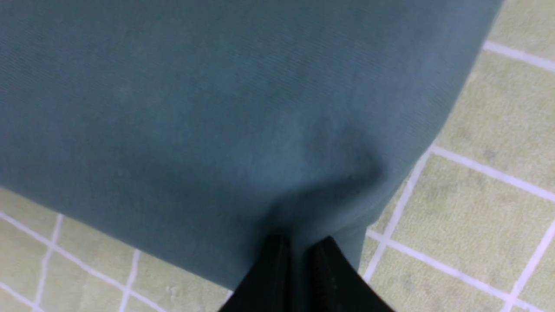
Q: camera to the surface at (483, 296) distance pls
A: about 5.6 inches
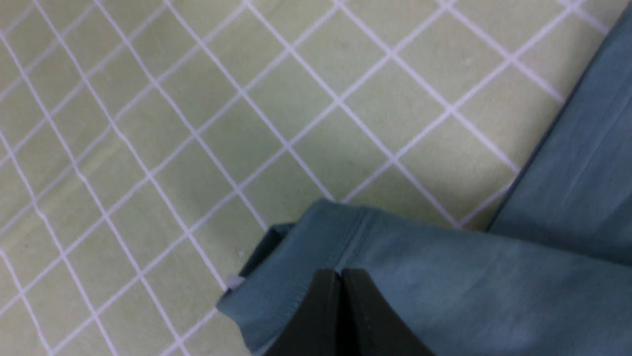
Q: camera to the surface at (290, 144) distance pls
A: about 10.6 inches
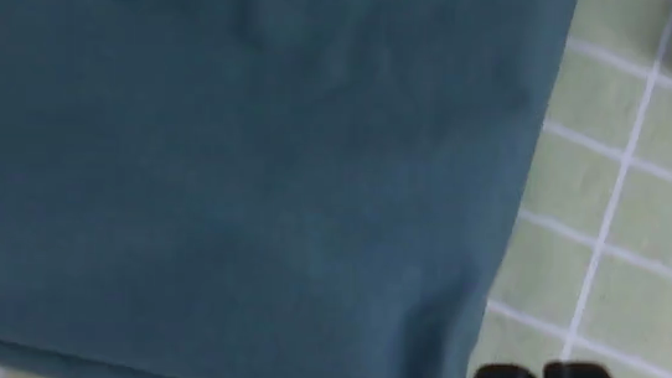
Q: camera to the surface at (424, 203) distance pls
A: about 16.0 inches
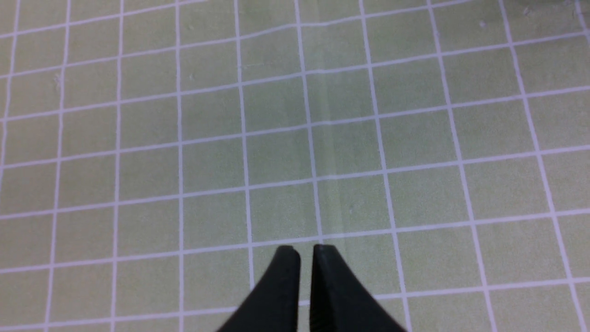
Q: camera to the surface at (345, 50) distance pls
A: about 11.8 inches
